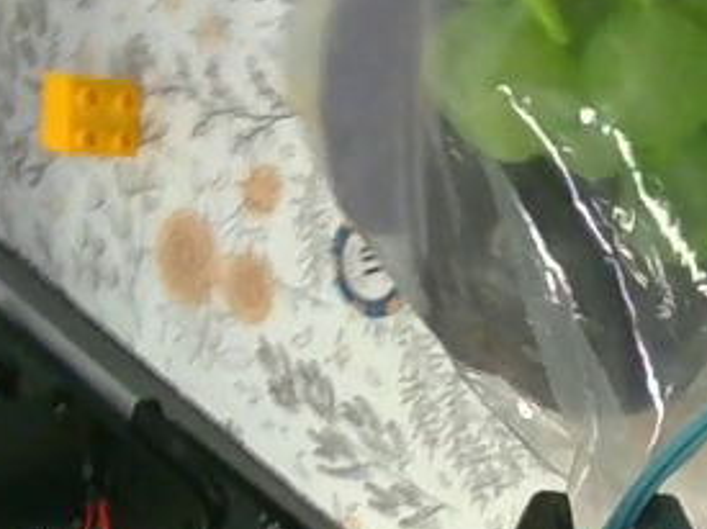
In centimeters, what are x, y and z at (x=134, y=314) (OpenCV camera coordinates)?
(-9.0, 2.3, 51.4)

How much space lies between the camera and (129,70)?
19.85 inches

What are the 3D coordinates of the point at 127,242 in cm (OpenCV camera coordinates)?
(-9.3, -0.8, 51.4)

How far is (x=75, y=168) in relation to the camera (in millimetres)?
539

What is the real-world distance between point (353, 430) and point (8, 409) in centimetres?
17.3

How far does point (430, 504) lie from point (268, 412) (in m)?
0.089

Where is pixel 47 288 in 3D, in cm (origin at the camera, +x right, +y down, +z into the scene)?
(-13.7, 1.3, 56.5)

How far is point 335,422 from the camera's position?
425mm

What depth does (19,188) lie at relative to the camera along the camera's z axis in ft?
1.889

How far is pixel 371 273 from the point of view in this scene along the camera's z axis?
405mm

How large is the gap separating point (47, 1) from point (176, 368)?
0.584 feet

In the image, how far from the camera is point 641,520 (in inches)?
4.83

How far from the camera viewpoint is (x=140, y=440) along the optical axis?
1.656 feet

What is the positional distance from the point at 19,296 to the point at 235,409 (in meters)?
0.156

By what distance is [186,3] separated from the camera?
18.69 inches

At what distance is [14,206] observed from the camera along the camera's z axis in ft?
1.902
